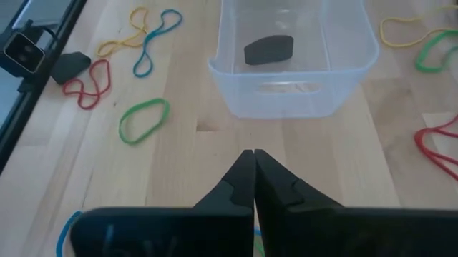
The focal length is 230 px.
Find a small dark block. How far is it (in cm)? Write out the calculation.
Pixel: (270, 49)
Edges: (245, 53), (293, 45)
Span in the image = √((293 − 245)² + (53 − 45)²) = 49 px
True span ≈ 5.8 cm
Distance = focal length × true span ÷ span in the image = 230 × 5.8 ÷ 49 = 27.2 cm
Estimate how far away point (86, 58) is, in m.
0.329
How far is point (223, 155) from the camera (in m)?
0.241
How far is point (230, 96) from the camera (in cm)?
22.2
